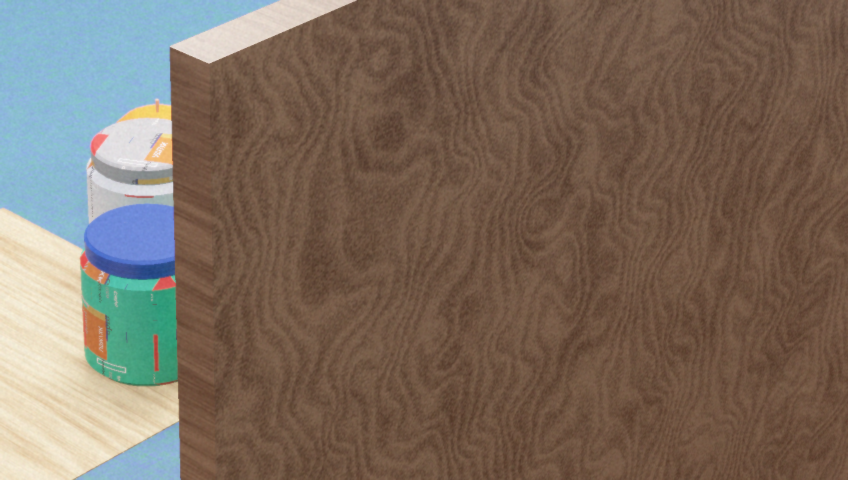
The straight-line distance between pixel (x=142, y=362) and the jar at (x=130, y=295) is 0.05 m.
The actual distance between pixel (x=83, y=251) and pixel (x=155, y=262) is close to 0.07 m.
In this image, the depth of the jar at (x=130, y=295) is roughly 1.57 m.
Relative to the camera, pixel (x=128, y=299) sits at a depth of 1.57 m.
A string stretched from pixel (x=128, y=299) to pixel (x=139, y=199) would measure 0.12 m.
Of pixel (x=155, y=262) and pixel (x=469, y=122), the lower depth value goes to pixel (x=469, y=122).
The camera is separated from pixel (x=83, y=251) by 1.61 m.
